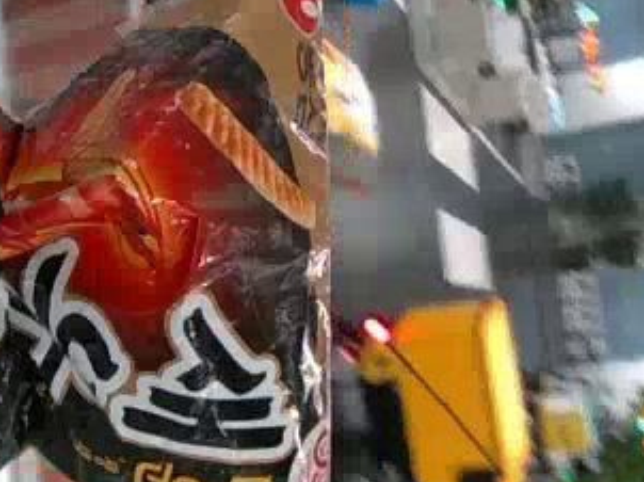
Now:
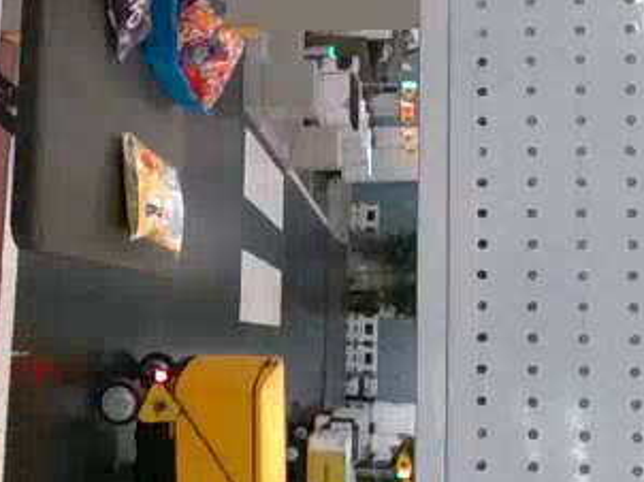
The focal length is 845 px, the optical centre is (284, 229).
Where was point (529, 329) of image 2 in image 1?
out of view
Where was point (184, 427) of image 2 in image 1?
[410, 382]
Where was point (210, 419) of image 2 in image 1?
[435, 369]
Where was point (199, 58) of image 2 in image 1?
out of view
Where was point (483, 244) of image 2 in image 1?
out of view
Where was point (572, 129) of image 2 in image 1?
out of view
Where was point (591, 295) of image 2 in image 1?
out of view
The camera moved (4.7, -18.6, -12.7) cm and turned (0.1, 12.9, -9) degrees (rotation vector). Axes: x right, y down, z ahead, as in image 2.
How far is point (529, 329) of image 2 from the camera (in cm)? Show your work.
Match in image 1: out of view, so can't triangulate
Depth ~ 42.4 cm
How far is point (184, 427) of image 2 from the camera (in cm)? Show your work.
Match in image 1: (410, 382)
Lens distortion: small
With the camera's turn undone = (410, 382) rotated by (-0.1, -12.9, 9) degrees = (194, 386)
Parallax in y = 386 - 427 = -41 px
Pixels from centre = 386 - 229 = 157 px
Depth = (focal length * move down - pixels from centre * move ahead) / parallax = (845 * (-18.6) - 157 * (-12.7)) / (-41) = (-15717 - (-1993.9)) / (-41) = -13723.1 / (-41) = 334.7 cm
